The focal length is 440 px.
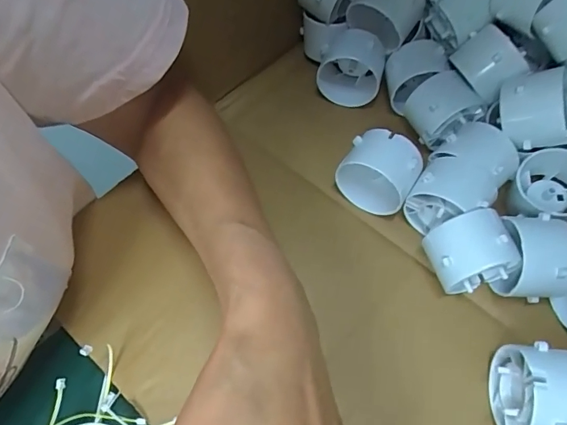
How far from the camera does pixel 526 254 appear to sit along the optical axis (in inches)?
10.02

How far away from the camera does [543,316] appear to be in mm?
281

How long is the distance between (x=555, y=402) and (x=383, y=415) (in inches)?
3.43

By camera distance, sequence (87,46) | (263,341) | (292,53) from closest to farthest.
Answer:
(263,341) → (87,46) → (292,53)

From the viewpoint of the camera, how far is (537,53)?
33.0 centimetres

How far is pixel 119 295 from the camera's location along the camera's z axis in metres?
0.283

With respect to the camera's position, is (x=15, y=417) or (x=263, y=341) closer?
(x=263, y=341)

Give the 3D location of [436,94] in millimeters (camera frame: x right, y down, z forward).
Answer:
(107, -82, 308)

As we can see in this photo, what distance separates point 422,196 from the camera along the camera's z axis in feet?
0.922

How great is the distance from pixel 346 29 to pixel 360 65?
0.029 metres

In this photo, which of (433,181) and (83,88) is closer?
(83,88)

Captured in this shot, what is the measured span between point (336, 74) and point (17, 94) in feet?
0.792

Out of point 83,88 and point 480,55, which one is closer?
point 83,88

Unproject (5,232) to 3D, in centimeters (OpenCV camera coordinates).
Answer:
(-11.9, 0.9, 19.0)

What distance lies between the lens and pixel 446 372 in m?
0.262

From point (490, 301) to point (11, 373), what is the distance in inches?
11.03

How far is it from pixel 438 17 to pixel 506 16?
54 millimetres

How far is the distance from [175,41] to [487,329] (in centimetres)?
25.0

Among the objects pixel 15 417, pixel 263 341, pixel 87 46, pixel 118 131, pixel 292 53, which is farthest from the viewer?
pixel 292 53

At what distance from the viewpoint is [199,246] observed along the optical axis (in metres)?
0.237

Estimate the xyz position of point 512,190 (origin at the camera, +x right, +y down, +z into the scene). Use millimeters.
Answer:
(161, -16, 310)

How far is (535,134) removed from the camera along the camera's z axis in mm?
285

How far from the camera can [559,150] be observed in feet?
0.965
